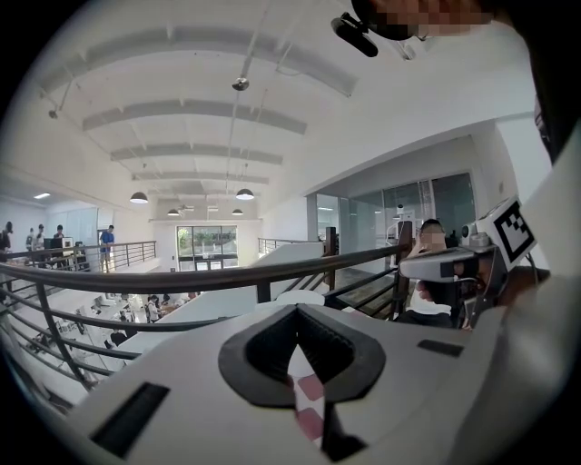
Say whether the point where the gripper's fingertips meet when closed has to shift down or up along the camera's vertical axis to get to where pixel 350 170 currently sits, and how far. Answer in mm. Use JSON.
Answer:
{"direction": "up", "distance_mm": 1083}

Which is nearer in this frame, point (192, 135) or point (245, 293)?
point (245, 293)

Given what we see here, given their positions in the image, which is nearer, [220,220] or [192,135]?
[192,135]

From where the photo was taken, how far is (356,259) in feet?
2.715

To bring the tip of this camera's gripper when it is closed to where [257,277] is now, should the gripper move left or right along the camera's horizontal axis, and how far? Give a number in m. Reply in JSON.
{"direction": "left", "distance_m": 0.155}

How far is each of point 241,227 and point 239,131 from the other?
392.0 centimetres

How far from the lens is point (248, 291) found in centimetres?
198.0

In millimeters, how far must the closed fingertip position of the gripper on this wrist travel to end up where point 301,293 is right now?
323

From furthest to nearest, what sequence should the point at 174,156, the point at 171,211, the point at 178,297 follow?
the point at 178,297, the point at 171,211, the point at 174,156

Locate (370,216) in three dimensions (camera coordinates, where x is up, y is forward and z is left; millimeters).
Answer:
(555, 3683, -2286)

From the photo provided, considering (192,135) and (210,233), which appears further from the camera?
(210,233)

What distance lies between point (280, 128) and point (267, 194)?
10.725ft

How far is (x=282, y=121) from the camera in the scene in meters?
2.631

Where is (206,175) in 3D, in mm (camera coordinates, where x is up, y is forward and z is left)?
(2284, 4480, 3288)

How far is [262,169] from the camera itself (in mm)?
4683

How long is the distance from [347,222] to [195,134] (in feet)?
16.660

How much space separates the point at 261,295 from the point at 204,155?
4.444m

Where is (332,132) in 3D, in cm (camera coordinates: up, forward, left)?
(191.1, 212.5, -73.5)

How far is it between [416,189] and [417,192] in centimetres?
8.6

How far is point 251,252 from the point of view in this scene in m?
6.114

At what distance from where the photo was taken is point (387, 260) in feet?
10.702

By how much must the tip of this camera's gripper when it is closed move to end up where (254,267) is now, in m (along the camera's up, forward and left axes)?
(-0.081, 0.447, 0.168)

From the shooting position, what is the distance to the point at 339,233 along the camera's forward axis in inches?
163.40

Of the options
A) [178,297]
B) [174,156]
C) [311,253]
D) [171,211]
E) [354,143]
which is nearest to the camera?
[354,143]

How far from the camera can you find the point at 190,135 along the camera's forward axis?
2.553m

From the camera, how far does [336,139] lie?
206.7 centimetres

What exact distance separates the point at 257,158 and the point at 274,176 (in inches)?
44.20
